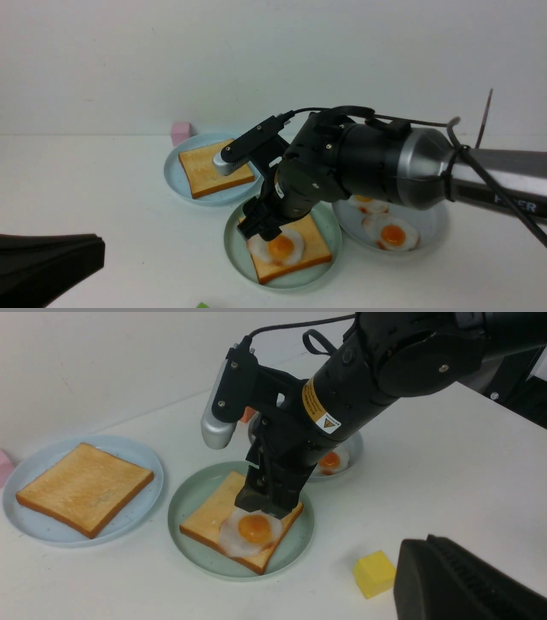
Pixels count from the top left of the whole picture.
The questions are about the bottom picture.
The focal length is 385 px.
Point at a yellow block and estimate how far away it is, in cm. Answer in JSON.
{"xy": [373, 573], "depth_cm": 42.6}
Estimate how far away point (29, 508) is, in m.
0.473
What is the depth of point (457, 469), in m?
0.621
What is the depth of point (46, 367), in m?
0.488
